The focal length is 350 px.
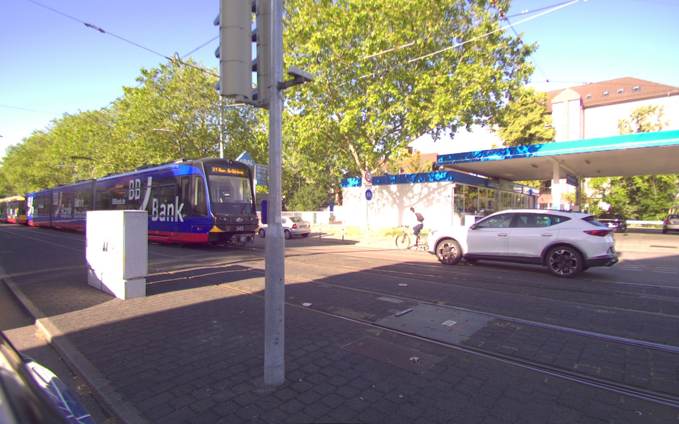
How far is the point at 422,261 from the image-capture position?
10.2 metres

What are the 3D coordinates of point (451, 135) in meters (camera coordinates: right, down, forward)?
(7.15, -4.48, 21.52)

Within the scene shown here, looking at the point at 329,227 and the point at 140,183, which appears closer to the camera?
the point at 140,183

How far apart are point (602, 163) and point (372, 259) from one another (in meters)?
21.7

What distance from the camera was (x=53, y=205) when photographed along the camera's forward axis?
27665 mm

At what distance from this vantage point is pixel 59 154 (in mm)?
50209

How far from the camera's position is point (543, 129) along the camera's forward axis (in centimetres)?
4908

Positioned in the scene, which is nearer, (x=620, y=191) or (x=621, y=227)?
(x=621, y=227)

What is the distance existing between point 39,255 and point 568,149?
79.4ft

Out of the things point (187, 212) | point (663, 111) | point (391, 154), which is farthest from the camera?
point (663, 111)

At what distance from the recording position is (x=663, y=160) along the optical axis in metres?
22.4

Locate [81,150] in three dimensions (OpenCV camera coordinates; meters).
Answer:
(-28.13, -6.57, 39.30)

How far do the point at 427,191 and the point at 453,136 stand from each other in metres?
4.55

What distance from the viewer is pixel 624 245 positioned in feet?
23.1

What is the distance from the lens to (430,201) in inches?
969

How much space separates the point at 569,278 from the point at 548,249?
2.31 feet

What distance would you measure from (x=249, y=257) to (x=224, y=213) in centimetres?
194

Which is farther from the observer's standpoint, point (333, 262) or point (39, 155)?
point (39, 155)

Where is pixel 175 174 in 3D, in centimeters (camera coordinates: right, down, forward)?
(-601, -133, 1342)

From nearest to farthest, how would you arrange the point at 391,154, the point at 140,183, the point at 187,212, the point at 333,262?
the point at 333,262, the point at 187,212, the point at 140,183, the point at 391,154

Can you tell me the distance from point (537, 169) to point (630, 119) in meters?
36.1

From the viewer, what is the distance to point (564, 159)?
21725mm

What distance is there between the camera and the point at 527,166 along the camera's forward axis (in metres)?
25.3
